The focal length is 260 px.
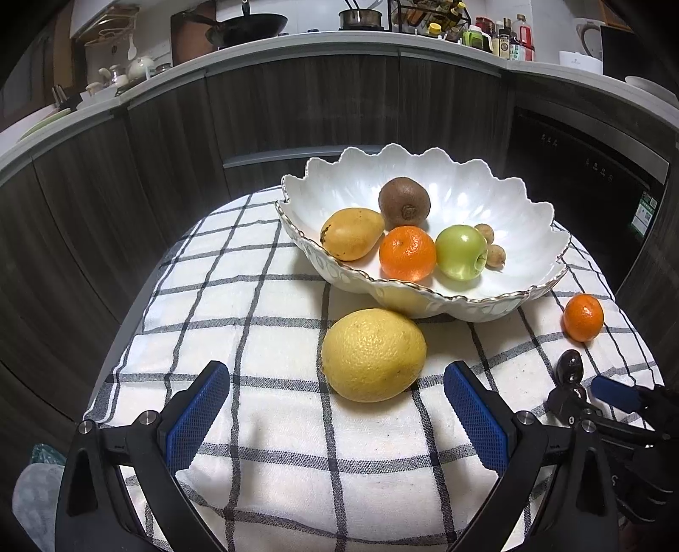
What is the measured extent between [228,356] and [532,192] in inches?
34.48

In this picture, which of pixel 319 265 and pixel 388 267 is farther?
pixel 388 267

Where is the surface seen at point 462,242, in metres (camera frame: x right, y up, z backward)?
(0.100, 0.037, -0.188)

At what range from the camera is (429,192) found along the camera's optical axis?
0.320 metres

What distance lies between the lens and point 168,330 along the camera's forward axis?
0.195m

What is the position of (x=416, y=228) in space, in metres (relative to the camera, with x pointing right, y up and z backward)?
(0.066, 0.050, -0.204)

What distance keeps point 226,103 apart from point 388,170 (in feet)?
2.155

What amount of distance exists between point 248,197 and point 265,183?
511 millimetres

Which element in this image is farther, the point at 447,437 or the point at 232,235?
the point at 232,235

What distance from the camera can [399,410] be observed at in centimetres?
14.8

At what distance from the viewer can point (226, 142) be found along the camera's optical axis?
2.325ft

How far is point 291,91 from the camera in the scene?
1.990ft

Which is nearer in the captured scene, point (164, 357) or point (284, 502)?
point (284, 502)

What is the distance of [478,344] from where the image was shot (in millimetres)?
178

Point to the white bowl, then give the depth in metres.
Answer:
(526, 212), 0.230 metres

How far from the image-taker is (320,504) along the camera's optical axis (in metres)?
0.106

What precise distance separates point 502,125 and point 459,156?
0.213 meters

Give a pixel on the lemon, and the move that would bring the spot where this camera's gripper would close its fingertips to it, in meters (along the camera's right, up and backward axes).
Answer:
[373,354], offset (0.018, 0.003, 0.006)

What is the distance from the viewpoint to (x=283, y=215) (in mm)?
188
